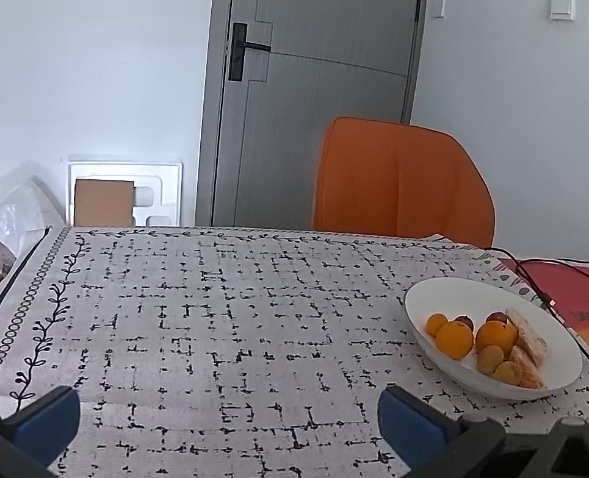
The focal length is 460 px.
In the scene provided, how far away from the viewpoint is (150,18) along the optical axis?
1520 mm

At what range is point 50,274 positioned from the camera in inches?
17.61

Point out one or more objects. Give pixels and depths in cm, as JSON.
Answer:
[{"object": "orange chair", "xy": [404, 180], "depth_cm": 99.7}, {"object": "grey door", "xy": [320, 46], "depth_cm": 171.2}]

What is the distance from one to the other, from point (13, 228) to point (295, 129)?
1.161 metres

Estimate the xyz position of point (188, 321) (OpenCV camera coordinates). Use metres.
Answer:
(-0.096, 0.075, 0.403)

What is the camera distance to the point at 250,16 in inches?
63.09

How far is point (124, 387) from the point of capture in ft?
1.011

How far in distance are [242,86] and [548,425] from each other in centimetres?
161.3

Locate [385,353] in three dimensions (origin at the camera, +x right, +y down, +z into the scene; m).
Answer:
(0.087, 0.106, 0.411)

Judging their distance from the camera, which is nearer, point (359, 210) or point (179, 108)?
point (359, 210)

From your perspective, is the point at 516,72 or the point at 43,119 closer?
the point at 516,72

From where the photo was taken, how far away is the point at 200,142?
68.59 inches

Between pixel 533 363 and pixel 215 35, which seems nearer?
pixel 533 363

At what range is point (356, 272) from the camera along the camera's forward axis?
1.854 feet

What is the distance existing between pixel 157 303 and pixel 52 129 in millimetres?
1493

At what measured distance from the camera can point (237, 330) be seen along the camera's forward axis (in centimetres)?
40.2

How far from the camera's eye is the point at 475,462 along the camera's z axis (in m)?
0.074

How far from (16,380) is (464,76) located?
1.666m
